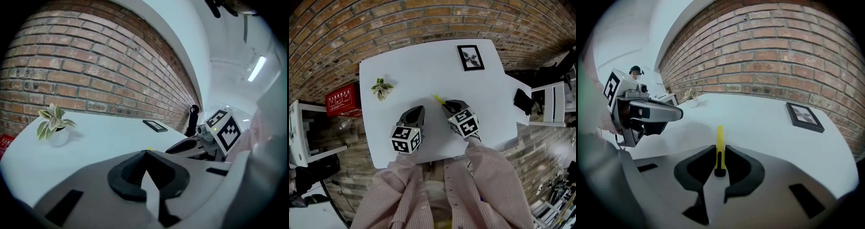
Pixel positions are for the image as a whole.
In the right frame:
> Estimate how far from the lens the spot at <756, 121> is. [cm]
17.9
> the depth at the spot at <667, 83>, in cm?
107.2
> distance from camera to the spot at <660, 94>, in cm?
92.9
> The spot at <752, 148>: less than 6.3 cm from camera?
No
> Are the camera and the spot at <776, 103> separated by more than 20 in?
No
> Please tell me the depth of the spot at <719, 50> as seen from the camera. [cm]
32.5
